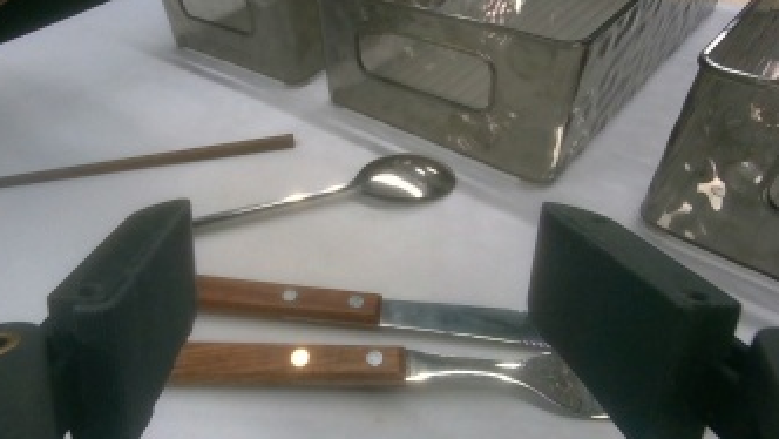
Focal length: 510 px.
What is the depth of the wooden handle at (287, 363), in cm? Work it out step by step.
Actual size ≈ 1.3 cm
Edges: (287, 346), (287, 383)
Size in the image = 383 − 346 = 37 px
Distance = focal length × actual size ÷ size in the image = 510 × 1.3 ÷ 37 = 17.9 cm
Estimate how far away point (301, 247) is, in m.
0.242
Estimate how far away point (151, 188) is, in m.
0.291
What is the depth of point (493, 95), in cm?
23.8
